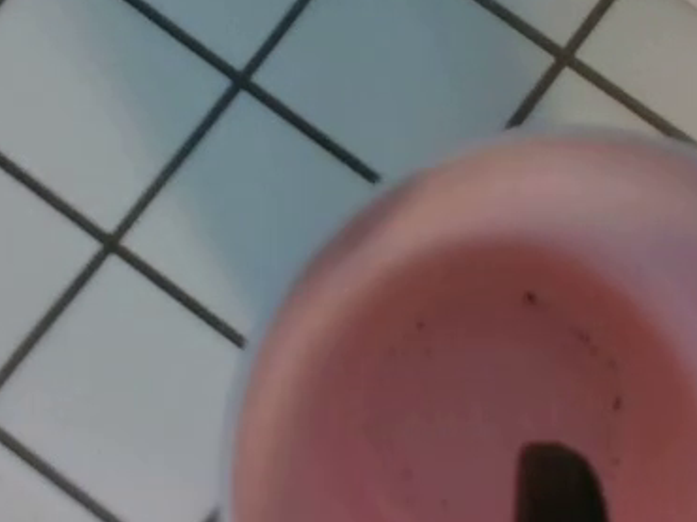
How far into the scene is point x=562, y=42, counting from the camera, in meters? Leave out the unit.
0.252
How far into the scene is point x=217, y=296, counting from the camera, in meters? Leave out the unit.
0.249
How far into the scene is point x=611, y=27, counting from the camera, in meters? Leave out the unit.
0.250
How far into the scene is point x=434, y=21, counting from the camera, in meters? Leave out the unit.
0.251
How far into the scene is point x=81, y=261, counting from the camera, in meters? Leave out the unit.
0.253
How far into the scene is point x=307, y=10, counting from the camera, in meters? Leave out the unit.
0.253
